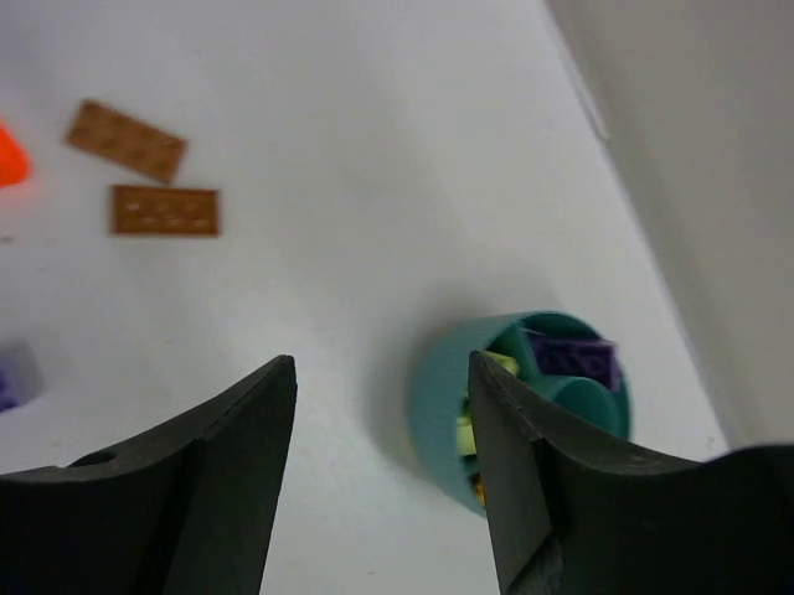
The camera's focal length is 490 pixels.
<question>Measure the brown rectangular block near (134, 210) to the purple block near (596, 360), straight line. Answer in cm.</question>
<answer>32.1</answer>
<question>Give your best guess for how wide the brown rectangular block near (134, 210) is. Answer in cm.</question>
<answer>3.0</answer>
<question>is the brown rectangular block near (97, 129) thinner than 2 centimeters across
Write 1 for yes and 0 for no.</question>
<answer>0</answer>
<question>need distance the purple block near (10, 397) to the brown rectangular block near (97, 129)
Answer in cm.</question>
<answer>16.6</answer>
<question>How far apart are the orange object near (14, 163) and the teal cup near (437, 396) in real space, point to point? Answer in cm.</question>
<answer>29.2</answer>
